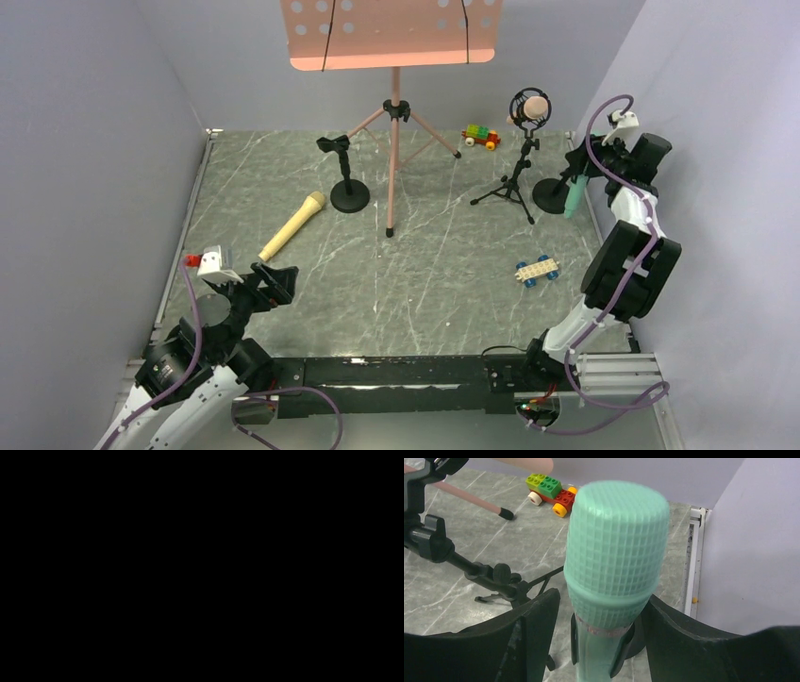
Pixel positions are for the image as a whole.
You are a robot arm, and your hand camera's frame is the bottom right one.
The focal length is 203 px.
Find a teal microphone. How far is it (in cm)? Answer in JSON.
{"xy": [616, 547], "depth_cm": 6.6}
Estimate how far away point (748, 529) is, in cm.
25.3
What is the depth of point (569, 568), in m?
0.081
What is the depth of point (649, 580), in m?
0.078
